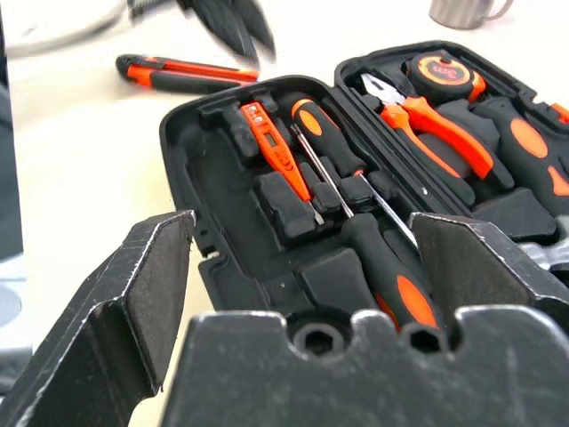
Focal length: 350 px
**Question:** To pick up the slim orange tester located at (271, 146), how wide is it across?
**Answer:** 0.7 inches

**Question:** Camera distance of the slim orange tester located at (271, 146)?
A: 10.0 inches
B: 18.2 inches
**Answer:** A

